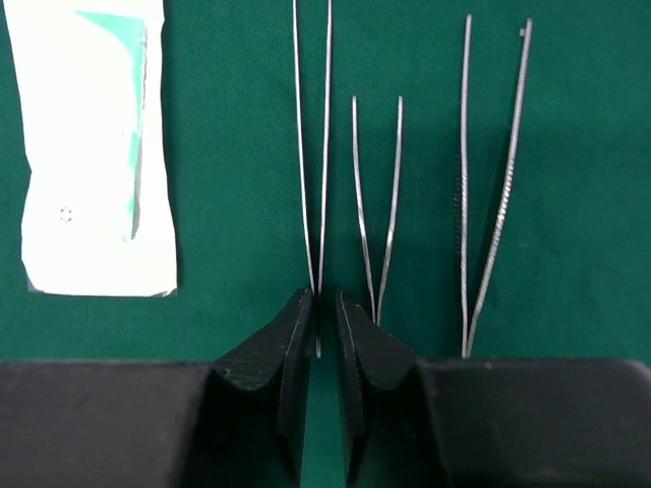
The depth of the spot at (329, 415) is 159mm.
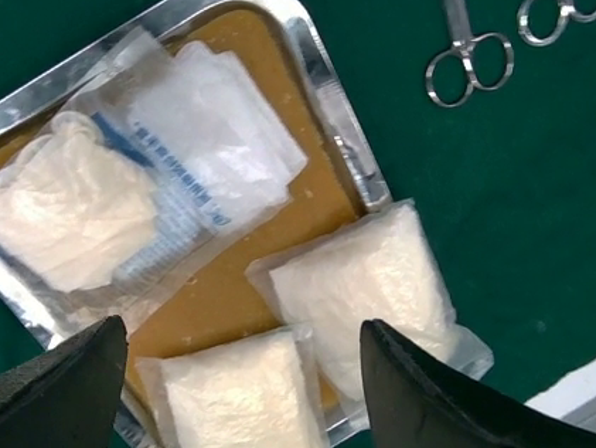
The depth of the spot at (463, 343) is 311mm.
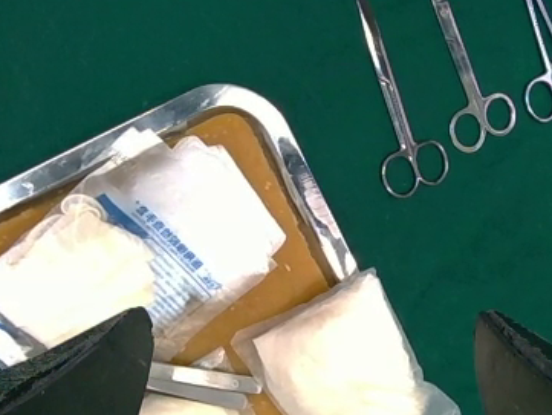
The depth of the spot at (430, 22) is 378mm.
